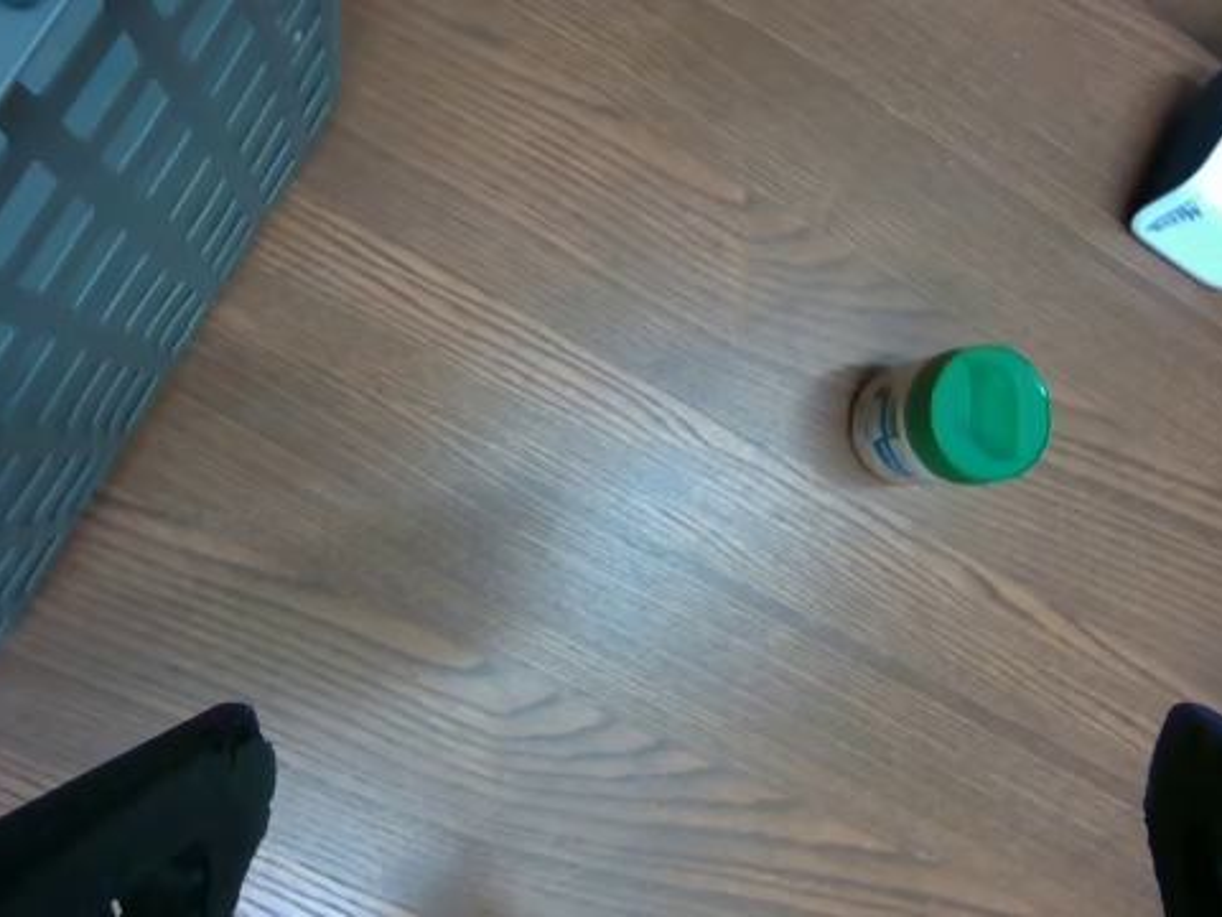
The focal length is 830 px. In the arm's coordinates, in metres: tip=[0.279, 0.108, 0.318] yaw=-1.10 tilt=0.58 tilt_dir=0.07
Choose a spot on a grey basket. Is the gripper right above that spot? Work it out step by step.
Grey basket: at (87, 131)
Spot straight below the gripper: (501, 572)
Offset right in the image ~ -0.111 m
Offset up in the image ~ 0.116 m
Image right, in the arm's axes = (cos(yaw), sin(yaw)) = (cos(-1.10), sin(-1.10)) = (0.454, -0.891)
Image up, in the arm's axes = (-sin(yaw), cos(yaw)) = (0.891, 0.454)
Move = offset right * image right + offset up * image up = -0.111 * (0.454, -0.891) + 0.116 * (0.891, 0.454) = (0.053, 0.152) m
New position = tip + move = (0.279, 0.108) + (0.053, 0.152) = (0.332, 0.260) m
Length of the move = sqrt(0.053**2 + 0.152**2) = 0.161 m
Lined up (within 0.02 m)? 0.161 >= 0.02, so no
